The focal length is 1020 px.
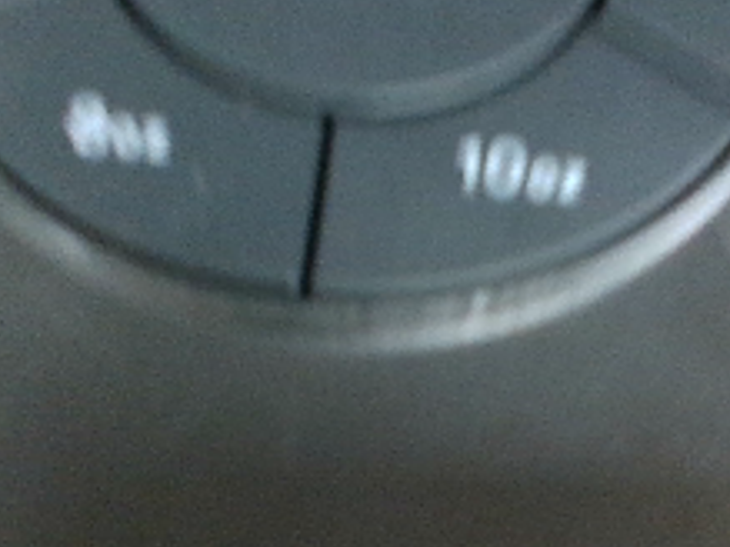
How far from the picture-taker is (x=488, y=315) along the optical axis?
0.215ft

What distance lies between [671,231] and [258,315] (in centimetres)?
2.8

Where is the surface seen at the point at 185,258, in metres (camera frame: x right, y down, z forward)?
(-0.012, -0.001, 0.067)

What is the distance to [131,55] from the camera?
73 mm

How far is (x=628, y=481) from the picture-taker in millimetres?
61

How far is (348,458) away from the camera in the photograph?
63 millimetres

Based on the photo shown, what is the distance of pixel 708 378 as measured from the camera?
6.4cm

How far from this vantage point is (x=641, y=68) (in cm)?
7.2

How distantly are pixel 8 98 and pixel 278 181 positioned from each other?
2.0cm

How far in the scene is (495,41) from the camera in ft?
0.24

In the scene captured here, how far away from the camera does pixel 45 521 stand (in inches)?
2.42

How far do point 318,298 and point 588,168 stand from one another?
20 mm

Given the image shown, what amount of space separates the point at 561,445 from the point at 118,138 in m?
0.04

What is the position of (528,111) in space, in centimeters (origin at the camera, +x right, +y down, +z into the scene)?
(1.1, -1.1, 7.0)

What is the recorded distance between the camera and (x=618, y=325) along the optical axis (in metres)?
0.07

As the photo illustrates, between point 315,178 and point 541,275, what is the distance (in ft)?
0.05

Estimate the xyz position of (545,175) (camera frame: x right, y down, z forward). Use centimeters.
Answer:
(1.2, -0.7, 6.9)
